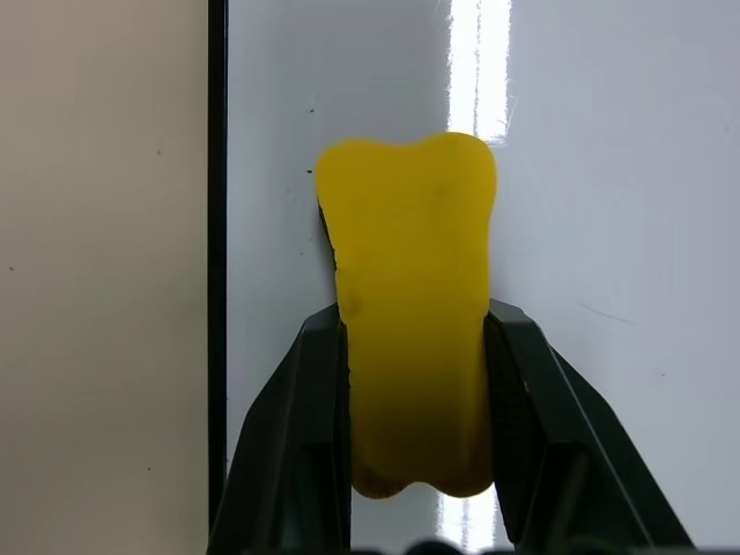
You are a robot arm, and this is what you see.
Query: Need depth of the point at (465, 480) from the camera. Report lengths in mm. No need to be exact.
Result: 80
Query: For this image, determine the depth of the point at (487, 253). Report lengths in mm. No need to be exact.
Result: 85
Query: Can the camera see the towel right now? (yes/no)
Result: No
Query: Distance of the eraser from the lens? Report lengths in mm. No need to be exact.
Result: 82
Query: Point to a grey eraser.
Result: Not in frame
